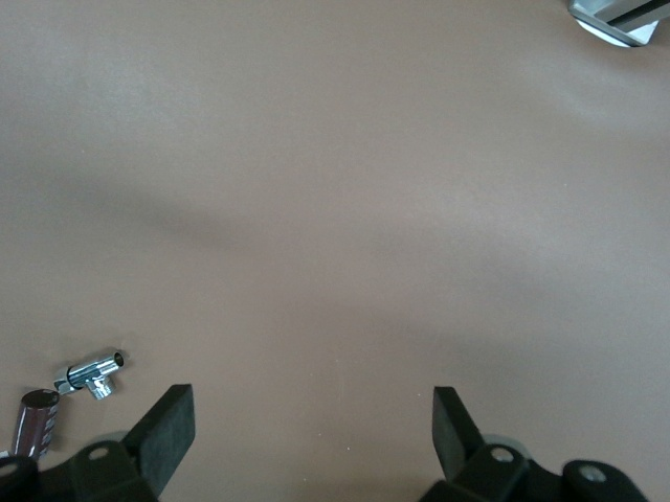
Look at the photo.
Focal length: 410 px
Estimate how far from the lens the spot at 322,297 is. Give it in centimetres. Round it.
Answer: Looks like 40 centimetres.
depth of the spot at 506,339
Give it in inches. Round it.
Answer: Its depth is about 17 inches.
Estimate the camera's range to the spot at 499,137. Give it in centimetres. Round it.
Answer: About 38 centimetres from the camera.
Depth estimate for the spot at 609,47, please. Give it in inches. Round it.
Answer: Looks like 15 inches.
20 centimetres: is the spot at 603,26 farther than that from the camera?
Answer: Yes.
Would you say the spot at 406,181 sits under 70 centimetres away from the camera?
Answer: Yes.
